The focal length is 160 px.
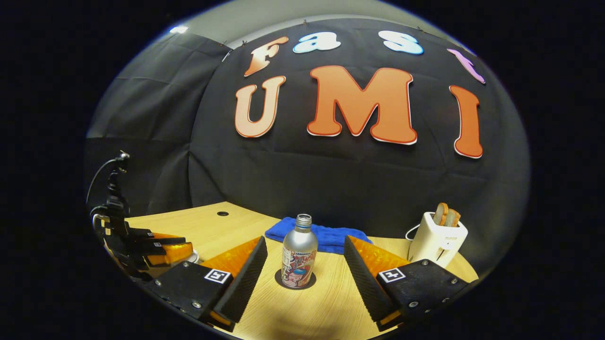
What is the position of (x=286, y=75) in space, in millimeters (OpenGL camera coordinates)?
(-81, 516, -559)

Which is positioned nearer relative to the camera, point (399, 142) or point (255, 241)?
point (255, 241)

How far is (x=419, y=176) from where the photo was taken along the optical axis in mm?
399

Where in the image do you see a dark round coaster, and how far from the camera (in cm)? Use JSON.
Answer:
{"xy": [280, 282], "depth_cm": 24.5}

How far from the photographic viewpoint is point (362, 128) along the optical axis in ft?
1.48

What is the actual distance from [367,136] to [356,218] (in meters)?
0.33

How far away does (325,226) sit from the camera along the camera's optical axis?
55.4 centimetres

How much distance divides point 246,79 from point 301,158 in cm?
64.2

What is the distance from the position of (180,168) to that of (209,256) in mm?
683

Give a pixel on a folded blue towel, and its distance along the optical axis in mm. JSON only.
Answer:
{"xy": [331, 236], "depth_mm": 453}

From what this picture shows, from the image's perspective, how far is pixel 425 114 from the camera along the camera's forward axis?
344 mm

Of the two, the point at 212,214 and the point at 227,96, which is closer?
the point at 212,214

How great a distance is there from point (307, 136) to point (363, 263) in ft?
1.65

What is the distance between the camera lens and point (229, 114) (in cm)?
69.0

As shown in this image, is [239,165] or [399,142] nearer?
[399,142]

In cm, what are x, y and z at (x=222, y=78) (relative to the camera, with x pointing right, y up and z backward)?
(-57.1, 76.0, -74.1)

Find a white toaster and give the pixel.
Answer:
(437, 241)

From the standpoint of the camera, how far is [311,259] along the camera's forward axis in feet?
0.72

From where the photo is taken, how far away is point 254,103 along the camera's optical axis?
633 millimetres

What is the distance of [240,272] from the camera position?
76 mm

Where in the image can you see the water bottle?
[298,252]
